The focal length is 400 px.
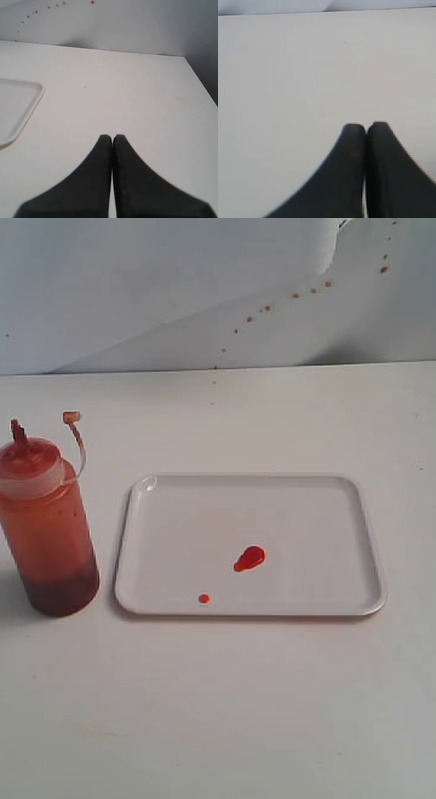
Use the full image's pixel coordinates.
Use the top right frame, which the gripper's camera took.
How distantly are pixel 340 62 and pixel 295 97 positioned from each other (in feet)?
0.314

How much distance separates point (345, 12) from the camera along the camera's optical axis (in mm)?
686

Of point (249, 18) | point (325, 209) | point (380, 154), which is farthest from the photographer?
point (249, 18)

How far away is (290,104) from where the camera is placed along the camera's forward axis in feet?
1.556

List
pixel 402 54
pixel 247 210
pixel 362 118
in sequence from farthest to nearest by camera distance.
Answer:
pixel 402 54 > pixel 362 118 > pixel 247 210

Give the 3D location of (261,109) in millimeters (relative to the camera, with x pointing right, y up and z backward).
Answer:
(-75, 0, -474)

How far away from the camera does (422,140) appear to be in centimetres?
39.9

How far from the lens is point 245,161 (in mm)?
407

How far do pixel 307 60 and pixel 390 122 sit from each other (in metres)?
0.181

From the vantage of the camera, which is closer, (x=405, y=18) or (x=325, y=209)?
(x=325, y=209)

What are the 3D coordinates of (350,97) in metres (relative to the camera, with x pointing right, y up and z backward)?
(0.028, 0.013, -0.472)

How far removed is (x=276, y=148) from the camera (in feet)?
1.365

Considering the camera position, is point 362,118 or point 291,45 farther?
point 291,45

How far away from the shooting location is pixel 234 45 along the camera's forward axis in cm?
62.1

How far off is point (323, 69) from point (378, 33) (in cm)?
12.8

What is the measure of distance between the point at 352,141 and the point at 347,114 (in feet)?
1.105

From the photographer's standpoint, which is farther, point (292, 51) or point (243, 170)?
point (292, 51)

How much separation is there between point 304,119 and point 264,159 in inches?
2.61

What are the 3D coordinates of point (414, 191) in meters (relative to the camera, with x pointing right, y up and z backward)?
(0.018, -0.017, -0.082)

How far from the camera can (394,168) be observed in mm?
93

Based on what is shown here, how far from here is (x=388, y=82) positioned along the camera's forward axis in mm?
490

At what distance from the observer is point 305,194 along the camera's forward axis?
0.271 ft
